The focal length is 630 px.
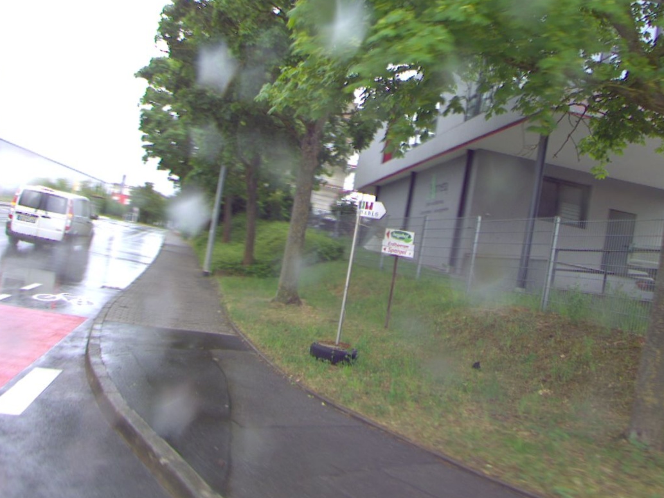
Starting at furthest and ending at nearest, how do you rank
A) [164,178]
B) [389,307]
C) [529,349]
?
[164,178] → [389,307] → [529,349]

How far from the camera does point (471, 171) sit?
60.7ft

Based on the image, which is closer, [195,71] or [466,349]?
[466,349]

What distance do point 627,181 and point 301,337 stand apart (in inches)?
535

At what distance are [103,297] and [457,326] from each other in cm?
655

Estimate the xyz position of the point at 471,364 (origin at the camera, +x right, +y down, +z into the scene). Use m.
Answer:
(1.89, 1.50, 8.66)

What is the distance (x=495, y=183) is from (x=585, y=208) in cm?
301

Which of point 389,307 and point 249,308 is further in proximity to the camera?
point 389,307

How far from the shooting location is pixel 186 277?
61.1ft

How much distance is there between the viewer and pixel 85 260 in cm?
1921

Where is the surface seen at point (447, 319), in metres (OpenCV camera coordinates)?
(1.93, 1.13, 10.72)

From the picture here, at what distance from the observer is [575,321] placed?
8969 millimetres

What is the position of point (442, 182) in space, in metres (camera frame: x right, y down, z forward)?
(3.67, -2.14, 21.06)

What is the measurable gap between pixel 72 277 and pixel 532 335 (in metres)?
10.0

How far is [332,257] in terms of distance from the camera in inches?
806

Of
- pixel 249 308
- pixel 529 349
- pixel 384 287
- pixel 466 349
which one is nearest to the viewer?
pixel 529 349

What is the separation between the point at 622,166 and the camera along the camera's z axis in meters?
17.1

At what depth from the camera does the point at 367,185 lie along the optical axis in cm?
3072

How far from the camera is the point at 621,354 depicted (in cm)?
766

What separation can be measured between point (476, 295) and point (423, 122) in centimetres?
761

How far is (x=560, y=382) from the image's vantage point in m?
7.53

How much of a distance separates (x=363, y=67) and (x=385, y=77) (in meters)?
0.18

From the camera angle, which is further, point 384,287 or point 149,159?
point 149,159
